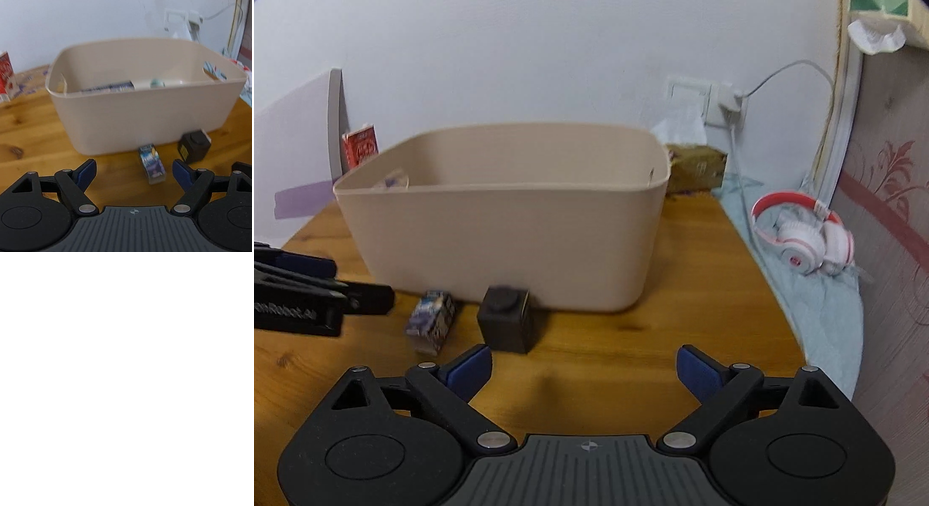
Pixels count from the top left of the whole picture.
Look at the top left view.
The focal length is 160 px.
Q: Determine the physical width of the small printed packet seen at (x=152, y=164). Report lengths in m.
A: 0.025 m
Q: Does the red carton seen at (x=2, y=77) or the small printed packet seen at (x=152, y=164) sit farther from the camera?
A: the red carton
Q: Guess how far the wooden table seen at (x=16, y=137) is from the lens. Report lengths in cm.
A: 25.5 cm
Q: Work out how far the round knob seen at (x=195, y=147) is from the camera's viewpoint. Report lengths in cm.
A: 20.5 cm
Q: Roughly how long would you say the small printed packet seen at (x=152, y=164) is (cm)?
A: 5.5 cm
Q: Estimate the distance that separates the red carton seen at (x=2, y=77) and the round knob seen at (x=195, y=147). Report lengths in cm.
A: 45.8 cm
